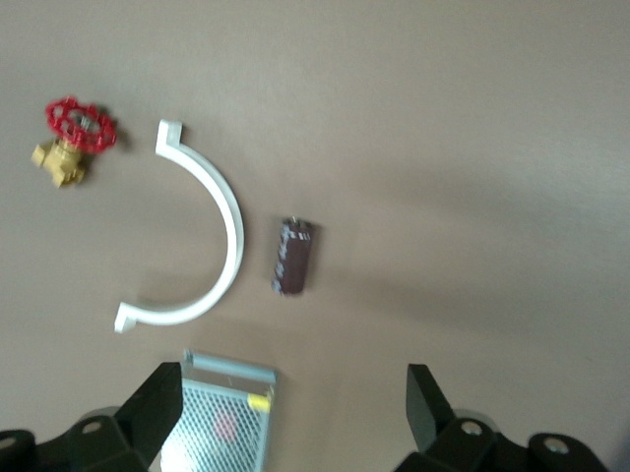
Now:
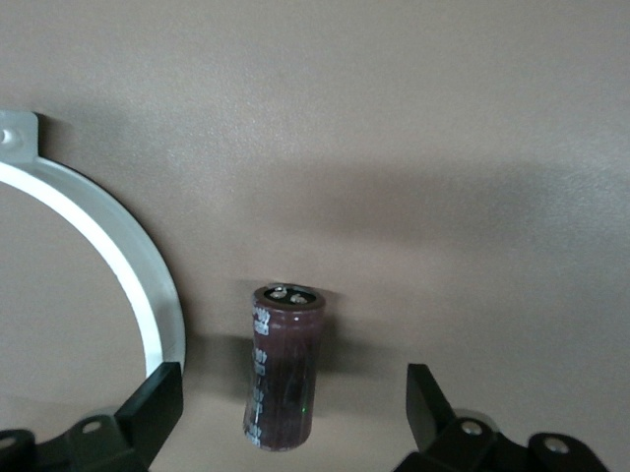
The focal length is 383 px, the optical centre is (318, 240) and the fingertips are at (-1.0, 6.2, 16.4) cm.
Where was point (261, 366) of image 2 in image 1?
[283, 254]
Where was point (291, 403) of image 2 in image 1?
[296, 273]
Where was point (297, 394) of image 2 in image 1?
[300, 269]
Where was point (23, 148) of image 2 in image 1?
[176, 140]
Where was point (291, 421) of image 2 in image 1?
[296, 281]
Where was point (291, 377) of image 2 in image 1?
[297, 261]
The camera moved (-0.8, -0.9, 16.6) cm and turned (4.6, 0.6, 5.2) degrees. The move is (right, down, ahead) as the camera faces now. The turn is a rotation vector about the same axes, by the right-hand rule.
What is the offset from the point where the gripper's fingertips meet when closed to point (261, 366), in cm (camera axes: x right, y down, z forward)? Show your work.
In image 1: (283, 254)
Lens distortion: small
Without the rotation = (283, 254) rotated by (-4.6, -0.6, -5.2) degrees = (282, 288)
Parallax in y = 288 − 366 = -78 px
Pixels from centre = 288 − 240 = 48 px
Depth = (focal length × move down − pixels from centre × move ahead) ÷ parallax = (383 × (-0.9) − 48 × 16.6) ÷ (-78) = (-344.7 − 796.8) ÷ (-78) = -1141.5 ÷ (-78) = 14.6 cm
Right of the camera = (x − centre x) × depth ÷ focal length = (261 − 318) × 14.6 ÷ 383 = -2.2 cm
Down from the camera = (y − centre y) × depth ÷ focal length = (366 − 240) × 14.6 ÷ 383 = 4.8 cm
From the fingertips = (right, down, depth) − fingertips = (-2.2, 4.8, 14.6) − (-1.0, 6.2, 16.4) = (-1.2, -1.4, -1.8) cm
Would closing now pinch that exact spot? maybe
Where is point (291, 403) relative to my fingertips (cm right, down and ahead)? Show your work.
In image 1: (296, 273)
Lens distortion: small
Without the rotation = (296, 273) rotated by (-4.6, -0.6, -5.2) degrees = (296, 306)
Parallax in y = 306 − 403 = -97 px
Pixels from centre = 306 − 240 = 66 px
Depth = (focal length × move down − pixels from centre × move ahead) ÷ parallax = (383 × (-0.9) − 66 × 16.6) ÷ (-97) = (-344.7 − 1095.6) ÷ (-97) = -1440.3 ÷ (-97) = 14.8 cm
Right of the camera = (x − centre x) × depth ÷ focal length = (291 − 318) × 14.8 ÷ 383 = -1.0 cm
Down from the camera = (y − centre y) × depth ÷ focal length = (403 − 240) × 14.8 ÷ 383 = 6.3 cm
From the fingertips = (right, down, depth) − fingertips = (-1.0, 6.3, 14.8) − (-1.0, 6.2, 16.4) = (0.0, 0.1, -1.6) cm
Would closing now pinch that exact spot? yes
